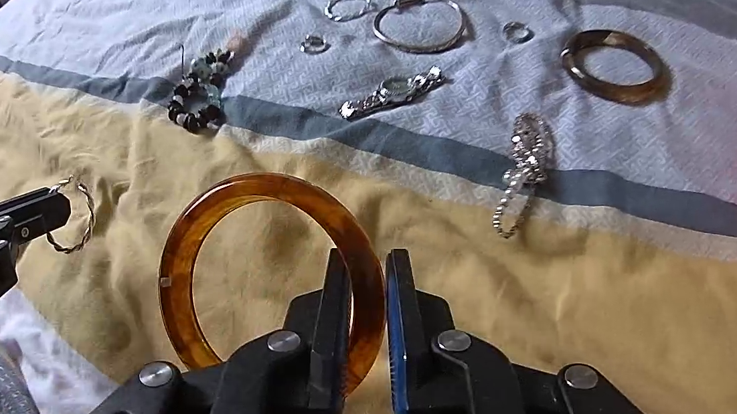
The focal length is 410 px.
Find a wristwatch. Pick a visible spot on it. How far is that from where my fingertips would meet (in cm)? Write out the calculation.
Where the fingertips would meet: pixel (371, 268), depth ≈ 12.9 cm
Wristwatch: pixel (397, 90), depth ≈ 25.7 cm
Forward = object depth - fingertip depth = 25.7 - 12.9 = 12.8 cm
Right of the fingertips ≈ 1.7 cm
Down from the fingertips ≈ -7.7 cm
Total distance = sqrt(forward^2 + right^2 + down^2) = sqrt(12.8^2 + 1.7^2 + (-7.7)^2) = 15.0 cm
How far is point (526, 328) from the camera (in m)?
0.15
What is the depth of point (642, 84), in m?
0.23
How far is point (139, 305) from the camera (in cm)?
17.8
